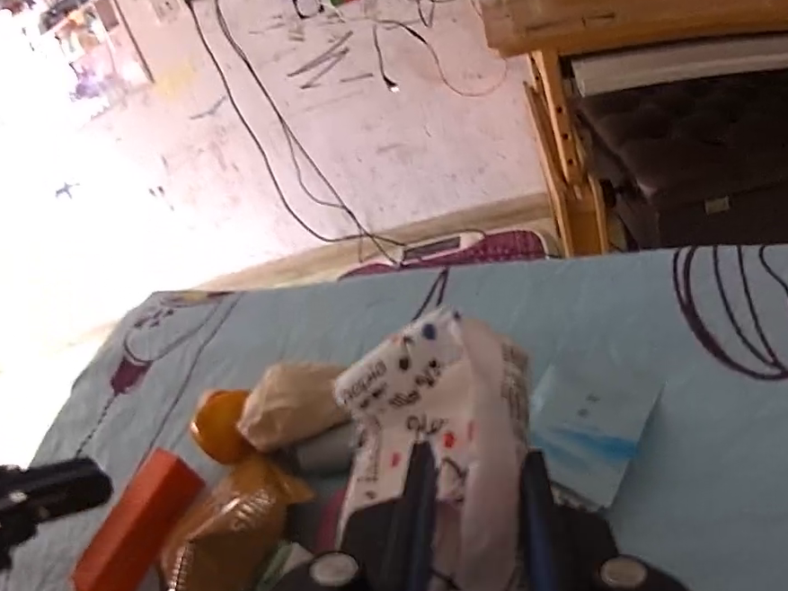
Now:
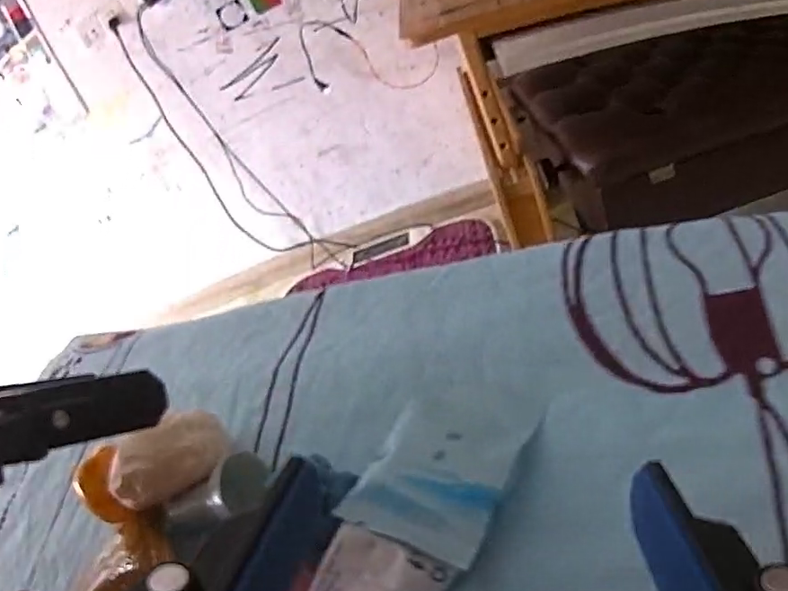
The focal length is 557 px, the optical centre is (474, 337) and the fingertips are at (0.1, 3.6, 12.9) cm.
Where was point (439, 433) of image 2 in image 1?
[580, 395]
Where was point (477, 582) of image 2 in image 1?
[614, 519]
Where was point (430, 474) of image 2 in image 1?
[577, 427]
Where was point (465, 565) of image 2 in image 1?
[607, 503]
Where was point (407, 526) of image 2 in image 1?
[558, 469]
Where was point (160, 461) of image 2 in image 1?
[304, 401]
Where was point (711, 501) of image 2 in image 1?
out of view
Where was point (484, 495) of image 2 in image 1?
[624, 447]
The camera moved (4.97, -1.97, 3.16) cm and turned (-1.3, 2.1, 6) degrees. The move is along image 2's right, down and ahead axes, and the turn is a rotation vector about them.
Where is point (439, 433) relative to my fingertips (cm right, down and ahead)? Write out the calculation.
Same point in image 1: (580, 395)
Lens distortion: small
With the camera's turn undone = (580, 395) rotated by (1.3, -2.1, -6) degrees = (564, 372)
Disparity in x = 564 − 439 = 125 px
Pixels from centre = 564 − 474 = 90 px
Depth = (focal length × move right − pixels from centre × move ahead) / disparity = (557 × 4.97 − 90 × 3.16) / 125 = (2768.29 − 284.4) / 125 = 2483.89 / 125 = 19.9 cm
Right of the camera = (x − centre x) × depth / focal length = (439 − 474) × 19.9 / 557 = -1.3 cm
Down from the camera = (y − centre y) × depth / focal length = (433 − 337) × 19.9 / 557 = 3.4 cm
From the fingertips = (right, down, depth) − fingertips = (-1.3, 3.4, 19.9) − (0.1, 3.6, 12.9) = (-1.4, -0.2, 7.0) cm
Is that point where the fingertips would close? no
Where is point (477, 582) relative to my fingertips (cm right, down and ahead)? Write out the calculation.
Same point in image 1: (614, 519)
Lens distortion: too large to triangulate
Estimated depth ≈ 16.7 cm
Right of the camera ≈ 0.1 cm
Down from the camera ≈ 7.9 cm
From the fingertips = (right, down, depth) − fingertips = (0.1, 7.9, 16.7) − (0.1, 3.6, 12.9) = (0.0, 4.3, 3.8) cm
Is that point where the fingertips would close? no
